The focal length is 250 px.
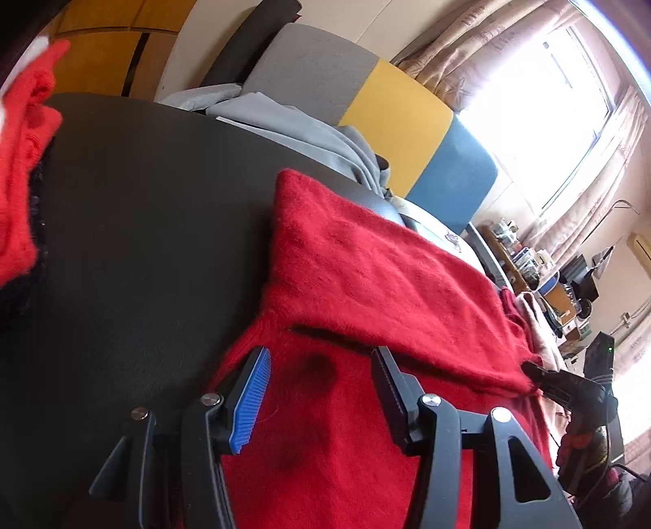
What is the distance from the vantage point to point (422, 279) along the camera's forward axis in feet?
0.665

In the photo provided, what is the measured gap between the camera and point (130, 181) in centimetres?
15.6

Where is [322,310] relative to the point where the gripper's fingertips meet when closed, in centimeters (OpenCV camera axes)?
(0.1, -2.0, 0.2)

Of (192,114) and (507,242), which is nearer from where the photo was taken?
(192,114)

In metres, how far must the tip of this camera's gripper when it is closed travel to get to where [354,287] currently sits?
0.047

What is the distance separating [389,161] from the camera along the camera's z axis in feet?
2.754

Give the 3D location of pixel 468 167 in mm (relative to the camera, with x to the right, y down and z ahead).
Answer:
(649, -504, 868)

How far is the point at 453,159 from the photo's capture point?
84.3 centimetres

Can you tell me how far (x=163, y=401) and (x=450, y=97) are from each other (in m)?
1.243

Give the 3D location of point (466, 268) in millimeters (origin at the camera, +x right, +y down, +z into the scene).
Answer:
(173, -17, 258)

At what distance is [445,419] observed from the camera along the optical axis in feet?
0.208

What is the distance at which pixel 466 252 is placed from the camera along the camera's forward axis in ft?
2.762

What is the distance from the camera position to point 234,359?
0.109m

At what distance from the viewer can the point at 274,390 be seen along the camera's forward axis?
116 millimetres

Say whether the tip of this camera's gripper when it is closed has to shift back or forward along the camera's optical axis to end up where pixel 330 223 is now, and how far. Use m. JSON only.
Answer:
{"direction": "forward", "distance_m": 0.063}

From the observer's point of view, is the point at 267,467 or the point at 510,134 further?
the point at 510,134

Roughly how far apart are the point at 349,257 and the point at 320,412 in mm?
104

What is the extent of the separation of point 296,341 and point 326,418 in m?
0.044

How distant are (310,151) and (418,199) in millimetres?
574

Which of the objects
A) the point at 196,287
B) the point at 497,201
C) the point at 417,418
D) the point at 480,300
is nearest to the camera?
the point at 417,418

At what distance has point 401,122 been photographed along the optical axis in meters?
0.754

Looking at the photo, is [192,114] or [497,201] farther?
[497,201]

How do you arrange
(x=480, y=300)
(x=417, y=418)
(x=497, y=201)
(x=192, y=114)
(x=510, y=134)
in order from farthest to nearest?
(x=497, y=201) → (x=510, y=134) → (x=192, y=114) → (x=480, y=300) → (x=417, y=418)

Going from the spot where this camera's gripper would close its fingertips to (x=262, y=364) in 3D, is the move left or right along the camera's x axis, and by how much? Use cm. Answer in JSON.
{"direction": "left", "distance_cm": 2.5}

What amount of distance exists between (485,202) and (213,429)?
1673 mm

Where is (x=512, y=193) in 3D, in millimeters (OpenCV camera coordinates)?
(1240, -576, 1182)

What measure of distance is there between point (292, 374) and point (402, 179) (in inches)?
37.35
